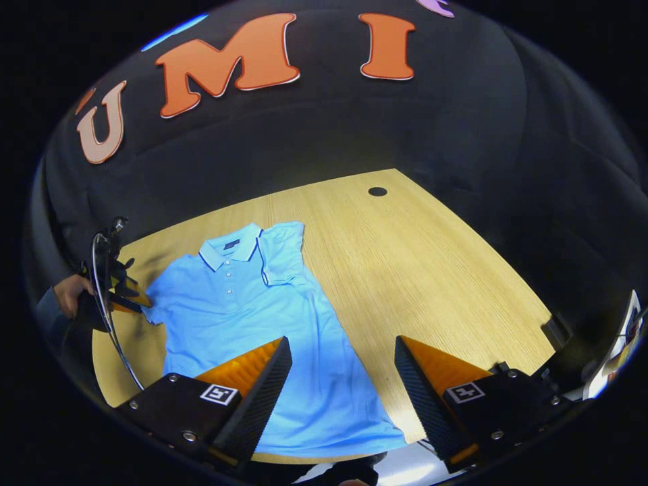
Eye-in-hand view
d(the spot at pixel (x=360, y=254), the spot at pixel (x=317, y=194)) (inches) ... 10.9
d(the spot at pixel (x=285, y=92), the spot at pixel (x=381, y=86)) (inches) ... 9.6
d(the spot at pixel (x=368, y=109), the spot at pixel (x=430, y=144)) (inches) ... 10.8
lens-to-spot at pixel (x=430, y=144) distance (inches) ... 23.6
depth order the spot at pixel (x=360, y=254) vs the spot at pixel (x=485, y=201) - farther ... spot at pixel (x=485, y=201)
